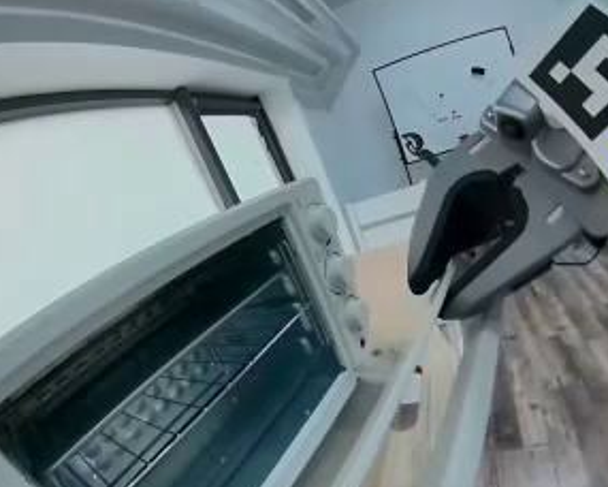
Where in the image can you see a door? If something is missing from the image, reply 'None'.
(x=321, y=456)
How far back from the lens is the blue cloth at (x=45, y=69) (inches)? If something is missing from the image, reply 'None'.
None
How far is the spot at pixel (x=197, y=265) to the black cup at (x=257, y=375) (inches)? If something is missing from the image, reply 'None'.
None
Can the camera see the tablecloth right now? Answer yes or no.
No.
